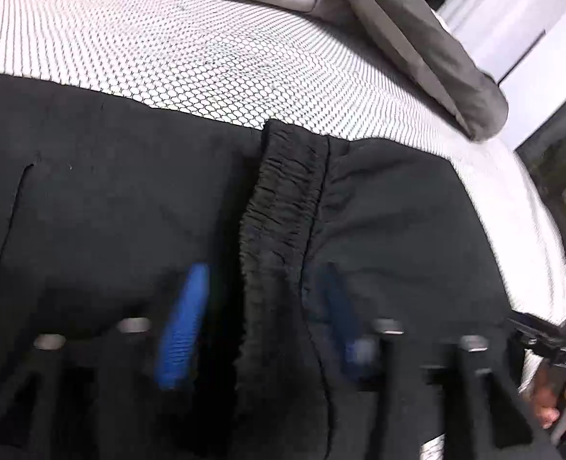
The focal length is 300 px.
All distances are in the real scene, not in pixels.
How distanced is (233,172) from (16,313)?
0.486 feet

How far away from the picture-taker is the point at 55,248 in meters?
0.110

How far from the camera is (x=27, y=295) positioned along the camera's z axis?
9.3cm

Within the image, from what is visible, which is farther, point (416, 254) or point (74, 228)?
point (416, 254)

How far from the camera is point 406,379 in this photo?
6.2cm

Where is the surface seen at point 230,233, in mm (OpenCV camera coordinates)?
(-28, 2, 159)

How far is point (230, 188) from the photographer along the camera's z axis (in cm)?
17.6

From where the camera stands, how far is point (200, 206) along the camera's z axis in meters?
0.161

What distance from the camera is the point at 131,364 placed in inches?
2.43

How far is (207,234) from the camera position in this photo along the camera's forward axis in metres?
0.153

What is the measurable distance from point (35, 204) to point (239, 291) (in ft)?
0.375

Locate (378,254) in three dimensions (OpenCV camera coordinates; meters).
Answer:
(0.065, 0.018, 0.198)

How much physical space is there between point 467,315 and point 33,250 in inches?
11.81

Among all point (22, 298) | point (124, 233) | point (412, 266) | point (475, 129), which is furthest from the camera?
point (475, 129)

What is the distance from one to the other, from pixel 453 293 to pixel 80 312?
255mm

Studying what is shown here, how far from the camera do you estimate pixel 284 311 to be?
13.4 cm

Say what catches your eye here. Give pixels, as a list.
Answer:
- honeycomb-patterned mattress (172,42)

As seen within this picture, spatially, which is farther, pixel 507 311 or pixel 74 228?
pixel 507 311
